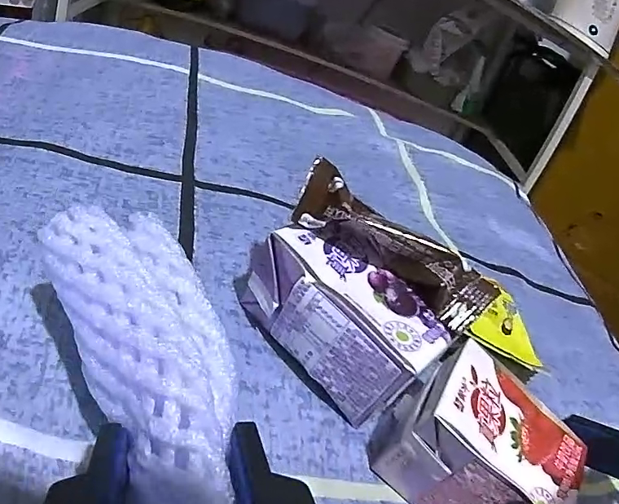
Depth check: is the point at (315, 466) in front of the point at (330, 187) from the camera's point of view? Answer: Yes.
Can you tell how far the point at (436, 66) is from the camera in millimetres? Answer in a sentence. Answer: The depth is 1153 millimeters.
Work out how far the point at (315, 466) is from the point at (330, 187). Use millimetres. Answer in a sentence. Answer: I'd say 97 millimeters.
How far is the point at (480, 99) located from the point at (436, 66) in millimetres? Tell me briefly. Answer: 185 millimeters
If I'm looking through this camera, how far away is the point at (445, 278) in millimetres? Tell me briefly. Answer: About 181 millimeters.
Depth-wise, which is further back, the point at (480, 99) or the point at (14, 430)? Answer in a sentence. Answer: That's the point at (480, 99).
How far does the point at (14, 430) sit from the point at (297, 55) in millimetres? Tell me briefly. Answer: Just about 1150 millimeters.
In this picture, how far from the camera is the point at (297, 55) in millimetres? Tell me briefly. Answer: About 1140 millimeters.
